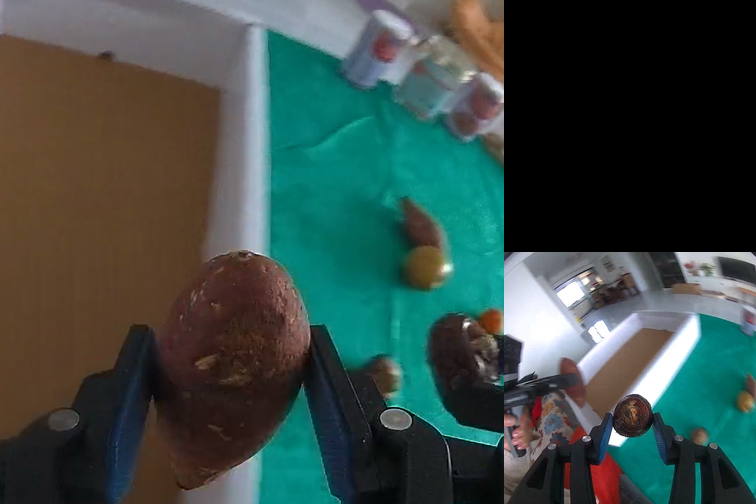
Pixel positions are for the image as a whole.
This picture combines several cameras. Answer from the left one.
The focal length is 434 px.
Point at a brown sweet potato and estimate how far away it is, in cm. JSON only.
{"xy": [232, 365], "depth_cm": 9.7}
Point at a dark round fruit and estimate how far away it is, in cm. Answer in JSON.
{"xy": [452, 347], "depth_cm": 16.0}
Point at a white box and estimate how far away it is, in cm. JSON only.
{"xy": [256, 155], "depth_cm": 30.9}
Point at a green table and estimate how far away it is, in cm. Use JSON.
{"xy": [344, 197], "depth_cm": 46.8}
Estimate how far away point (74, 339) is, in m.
0.285
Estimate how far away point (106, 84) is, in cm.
43.3
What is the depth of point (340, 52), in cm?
181.3
